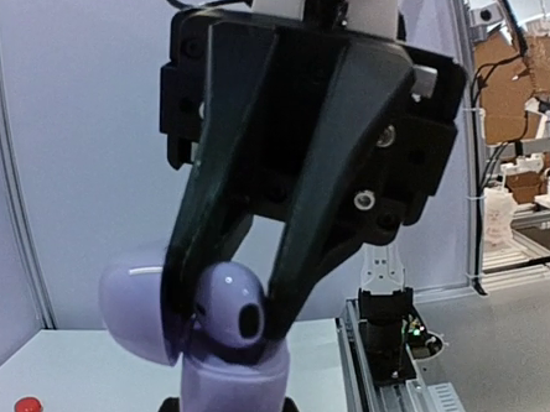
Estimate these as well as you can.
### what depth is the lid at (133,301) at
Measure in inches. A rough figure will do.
3 in.

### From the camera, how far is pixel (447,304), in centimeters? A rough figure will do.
81 cm.

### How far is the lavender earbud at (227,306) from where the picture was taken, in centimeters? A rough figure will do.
7 cm.

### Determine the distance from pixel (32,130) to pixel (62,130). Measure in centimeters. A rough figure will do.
8 cm.

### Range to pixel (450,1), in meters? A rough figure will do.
0.75 m.

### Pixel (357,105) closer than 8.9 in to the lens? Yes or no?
Yes.

